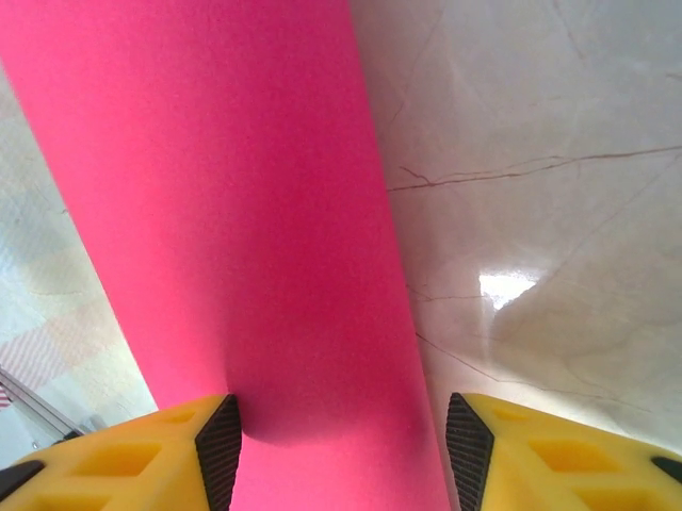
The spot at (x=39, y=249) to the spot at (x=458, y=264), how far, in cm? ~25.2 centimetres
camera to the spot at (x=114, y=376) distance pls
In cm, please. ~26.6 centimetres
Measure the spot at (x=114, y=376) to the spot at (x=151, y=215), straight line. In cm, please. ~22.5 centimetres
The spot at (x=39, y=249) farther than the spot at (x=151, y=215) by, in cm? ~15.9 centimetres
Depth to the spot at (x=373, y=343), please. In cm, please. ~9.0 centimetres
